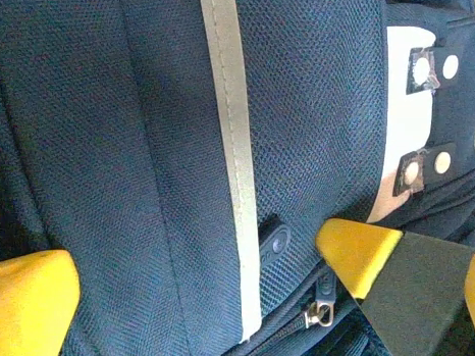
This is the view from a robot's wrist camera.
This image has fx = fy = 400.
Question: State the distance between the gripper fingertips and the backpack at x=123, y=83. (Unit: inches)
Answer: About 2.4 inches

